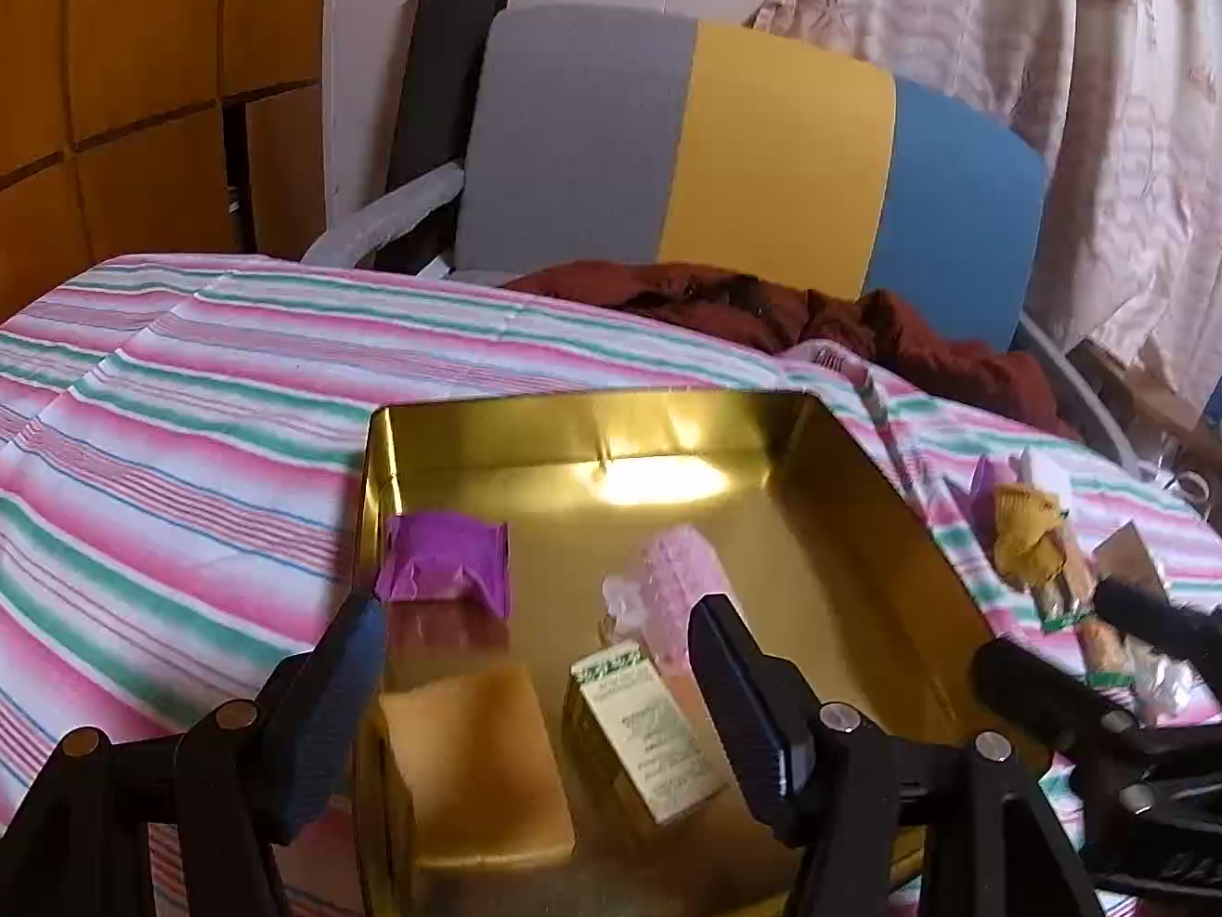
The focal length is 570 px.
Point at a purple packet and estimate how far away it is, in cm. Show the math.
Pixel: (443, 555)
Endpoints: (386, 552), (507, 570)
Size in the image = sqrt((507 - 386)**2 + (570 - 552)**2) = 122 px
True size ~ 5.5 cm
Depth = focal length * true size / size in the image = 570 * 5.5 / 122 = 25.7 cm
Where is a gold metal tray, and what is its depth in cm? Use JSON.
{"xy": [839, 580], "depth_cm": 28.6}
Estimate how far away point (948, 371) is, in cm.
56.8
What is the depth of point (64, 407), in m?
0.352
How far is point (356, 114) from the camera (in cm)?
121.6
